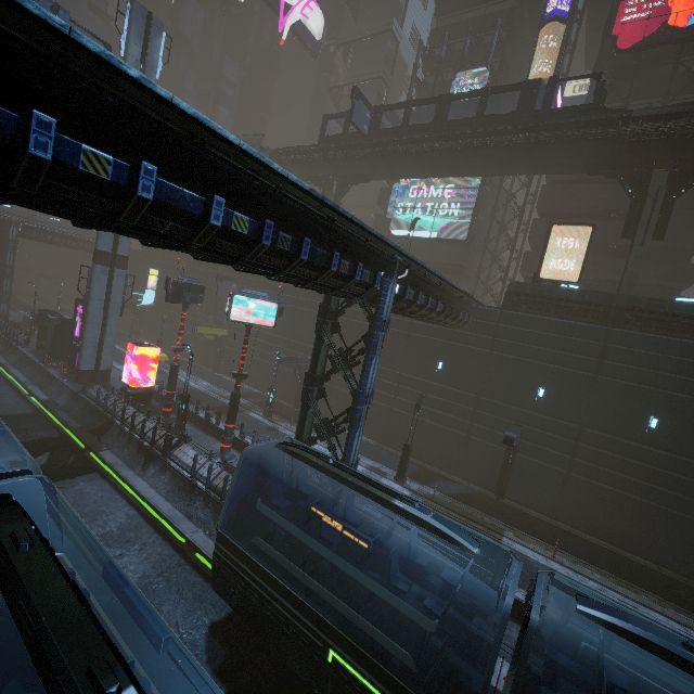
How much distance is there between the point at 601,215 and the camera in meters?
30.2

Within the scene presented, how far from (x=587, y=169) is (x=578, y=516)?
22.7m

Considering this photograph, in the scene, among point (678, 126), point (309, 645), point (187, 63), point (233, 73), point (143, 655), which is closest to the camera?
point (309, 645)

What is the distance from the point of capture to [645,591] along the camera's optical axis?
52.4ft

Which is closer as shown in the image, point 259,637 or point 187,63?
point 259,637

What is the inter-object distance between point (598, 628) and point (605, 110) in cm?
2685

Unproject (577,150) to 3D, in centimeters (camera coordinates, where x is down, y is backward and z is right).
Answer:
(-1296, -2284, 1517)

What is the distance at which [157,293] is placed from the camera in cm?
4681

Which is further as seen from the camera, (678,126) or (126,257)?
(126,257)

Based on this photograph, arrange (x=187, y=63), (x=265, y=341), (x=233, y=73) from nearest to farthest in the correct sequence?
(x=265, y=341) → (x=233, y=73) → (x=187, y=63)

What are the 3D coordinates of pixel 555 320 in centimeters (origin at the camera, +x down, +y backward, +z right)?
(-164, -2138, 1286)

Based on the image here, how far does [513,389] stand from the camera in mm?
22703

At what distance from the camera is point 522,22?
120 feet

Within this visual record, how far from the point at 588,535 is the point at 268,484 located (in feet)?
63.9

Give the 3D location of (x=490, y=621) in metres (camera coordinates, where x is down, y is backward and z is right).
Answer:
(9.71, -12.26, 5.08)

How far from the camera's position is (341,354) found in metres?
14.1

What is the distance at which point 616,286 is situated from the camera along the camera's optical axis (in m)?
29.4

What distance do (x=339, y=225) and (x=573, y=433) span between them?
19.5 m

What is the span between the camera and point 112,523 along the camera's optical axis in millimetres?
14508

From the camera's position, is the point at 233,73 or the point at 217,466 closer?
the point at 217,466

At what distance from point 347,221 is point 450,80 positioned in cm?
3914

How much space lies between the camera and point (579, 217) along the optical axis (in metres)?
31.1

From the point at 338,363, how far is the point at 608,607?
33.3 ft
